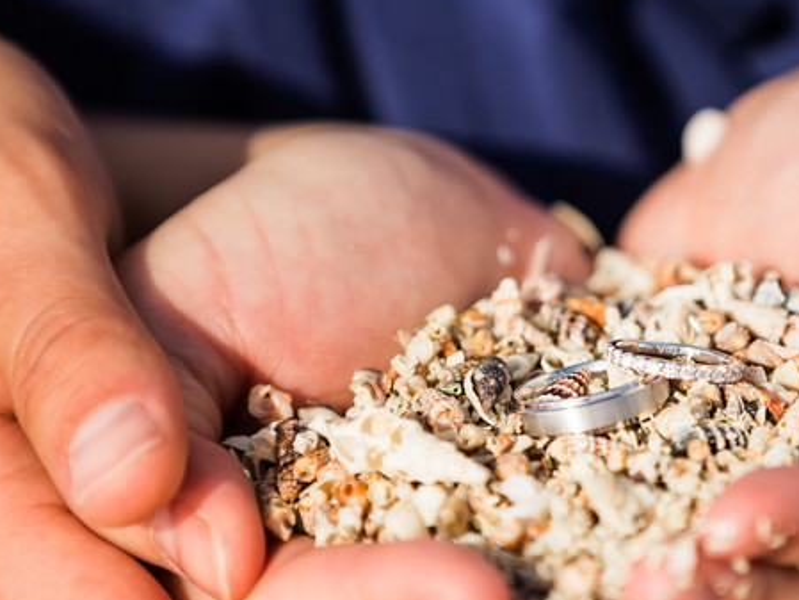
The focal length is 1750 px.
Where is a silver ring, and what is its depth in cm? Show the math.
Location: (584, 401)
Edges: (520, 408), (668, 392)
Apparent span = √((668 - 520)² + (408 - 392)²) = 149 px
Real span ≈ 2.0 cm
Depth = focal length · real span / apparent span = 1750 · 2.0 / 149 = 23.5 cm
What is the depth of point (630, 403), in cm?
23.7
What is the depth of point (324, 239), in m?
0.258
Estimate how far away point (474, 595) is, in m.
0.194
